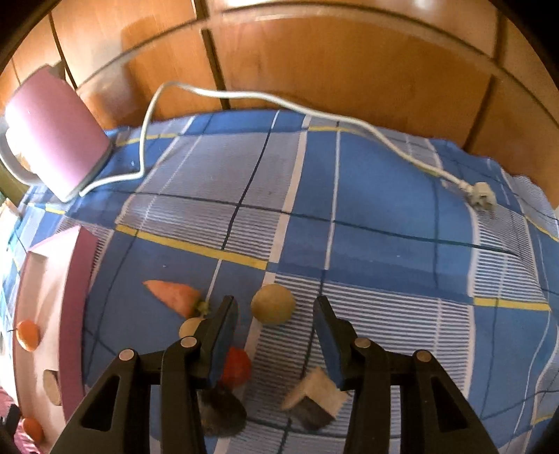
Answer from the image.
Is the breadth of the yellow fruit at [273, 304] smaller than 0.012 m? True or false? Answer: False
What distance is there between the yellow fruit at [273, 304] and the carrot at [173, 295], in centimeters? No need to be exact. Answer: 7
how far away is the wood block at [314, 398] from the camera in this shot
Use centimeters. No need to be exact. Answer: 8
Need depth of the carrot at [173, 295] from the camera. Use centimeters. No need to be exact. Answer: 13
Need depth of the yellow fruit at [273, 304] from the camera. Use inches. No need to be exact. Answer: 5
